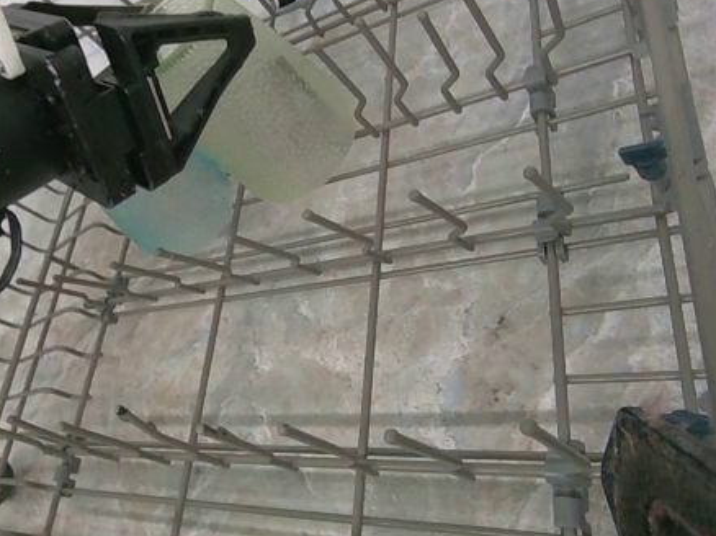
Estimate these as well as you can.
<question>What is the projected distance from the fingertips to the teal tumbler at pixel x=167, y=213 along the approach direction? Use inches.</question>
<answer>about 11 in</answer>
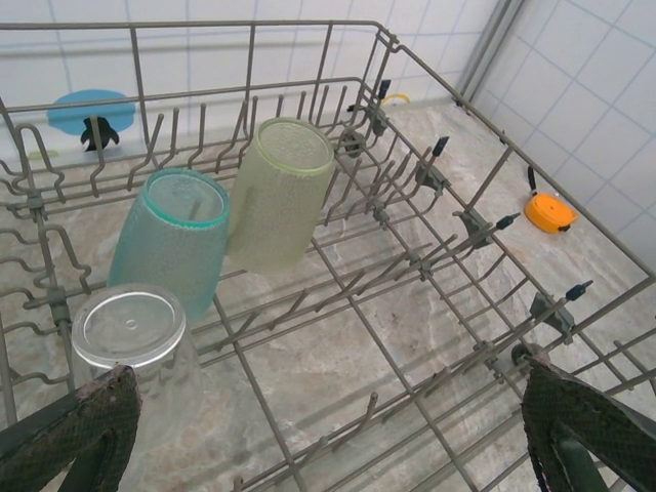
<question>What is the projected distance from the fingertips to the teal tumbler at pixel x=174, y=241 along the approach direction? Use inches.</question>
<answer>about 6 in</answer>
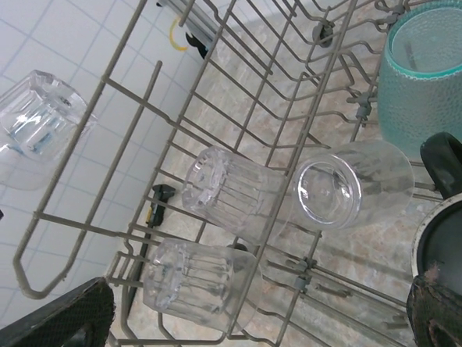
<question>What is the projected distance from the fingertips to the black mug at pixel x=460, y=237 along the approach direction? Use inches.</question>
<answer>about 2 in</answer>
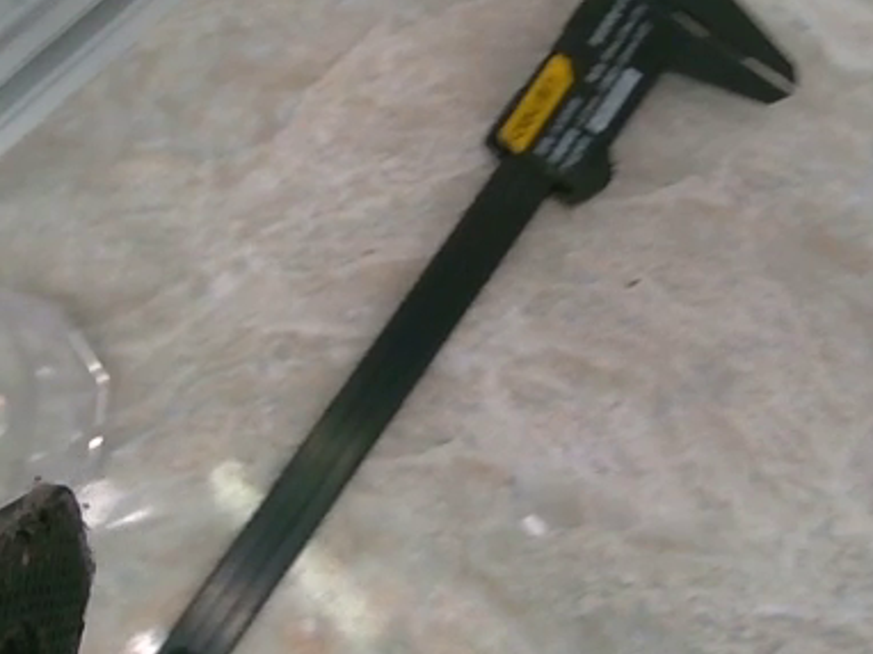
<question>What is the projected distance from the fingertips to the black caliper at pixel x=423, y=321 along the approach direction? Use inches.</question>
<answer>about 5 in</answer>
